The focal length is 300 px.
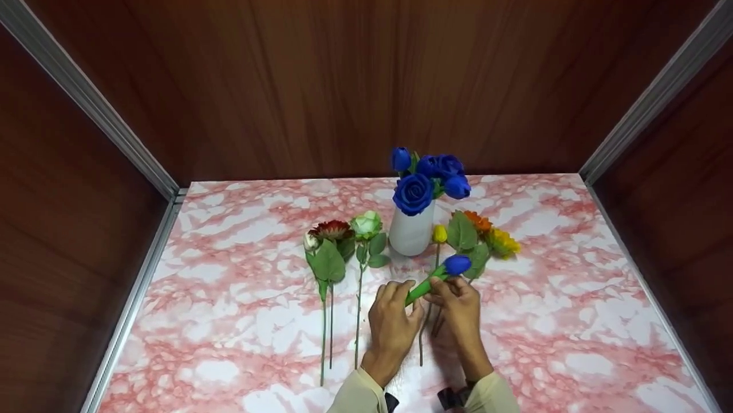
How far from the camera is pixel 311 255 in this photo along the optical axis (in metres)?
0.70

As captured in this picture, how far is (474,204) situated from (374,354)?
19.30 inches

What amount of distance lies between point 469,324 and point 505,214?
406 mm

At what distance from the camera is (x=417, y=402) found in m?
0.55

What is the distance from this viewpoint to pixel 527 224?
2.476 ft

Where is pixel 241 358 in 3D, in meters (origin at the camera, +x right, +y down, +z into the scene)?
(-0.238, 0.295, 0.600)

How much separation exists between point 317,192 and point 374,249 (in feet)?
0.77

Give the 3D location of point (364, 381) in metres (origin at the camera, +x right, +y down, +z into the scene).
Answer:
(0.006, 0.254, 0.446)

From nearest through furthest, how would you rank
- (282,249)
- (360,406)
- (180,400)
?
(360,406) → (180,400) → (282,249)

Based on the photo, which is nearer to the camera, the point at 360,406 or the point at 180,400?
the point at 360,406

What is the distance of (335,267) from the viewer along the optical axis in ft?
2.21

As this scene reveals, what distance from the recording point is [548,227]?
2.448 ft

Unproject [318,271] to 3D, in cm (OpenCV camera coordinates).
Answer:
(-9.5, 14.1, 68.2)

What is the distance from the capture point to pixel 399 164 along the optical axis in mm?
489

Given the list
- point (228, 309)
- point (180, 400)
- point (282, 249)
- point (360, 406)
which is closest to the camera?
point (360, 406)

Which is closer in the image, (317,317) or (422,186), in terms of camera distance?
(422,186)

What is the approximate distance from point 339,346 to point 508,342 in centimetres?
33.5

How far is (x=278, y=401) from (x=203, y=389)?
0.471 feet

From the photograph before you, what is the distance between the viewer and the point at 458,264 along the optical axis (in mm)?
513

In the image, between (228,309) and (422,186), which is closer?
(422,186)

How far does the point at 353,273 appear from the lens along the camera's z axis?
69.2cm

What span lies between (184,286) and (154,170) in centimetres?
32.8

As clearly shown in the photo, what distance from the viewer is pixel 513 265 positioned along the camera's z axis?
0.69m
